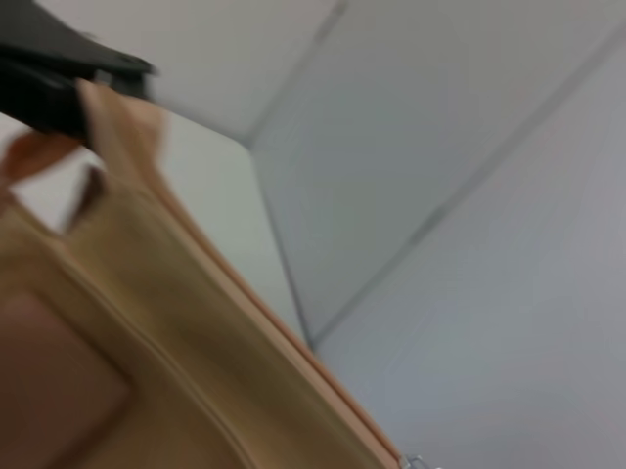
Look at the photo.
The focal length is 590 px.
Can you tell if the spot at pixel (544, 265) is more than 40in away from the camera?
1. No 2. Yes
1.
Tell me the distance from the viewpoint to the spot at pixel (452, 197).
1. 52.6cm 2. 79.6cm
1.
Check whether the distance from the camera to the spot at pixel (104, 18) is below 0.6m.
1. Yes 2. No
2.
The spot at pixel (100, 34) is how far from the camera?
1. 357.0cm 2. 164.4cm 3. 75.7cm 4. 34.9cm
3.
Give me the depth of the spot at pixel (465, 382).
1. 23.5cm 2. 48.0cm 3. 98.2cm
2.
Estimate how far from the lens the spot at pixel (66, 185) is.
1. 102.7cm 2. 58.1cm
2.
